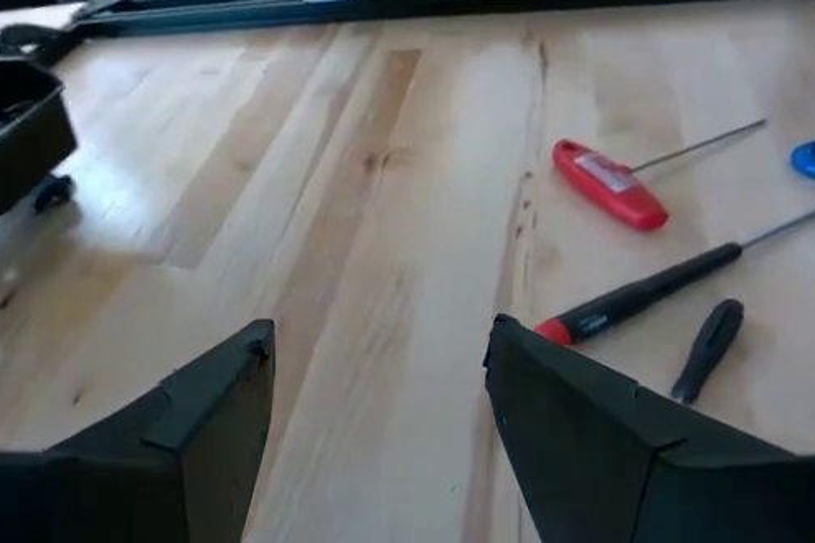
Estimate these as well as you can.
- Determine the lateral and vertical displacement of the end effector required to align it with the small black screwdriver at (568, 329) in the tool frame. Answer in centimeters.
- 8.6 centimeters to the right, then 5.2 centimeters down
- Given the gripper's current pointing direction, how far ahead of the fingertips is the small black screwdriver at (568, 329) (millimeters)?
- approx. 103 millimeters
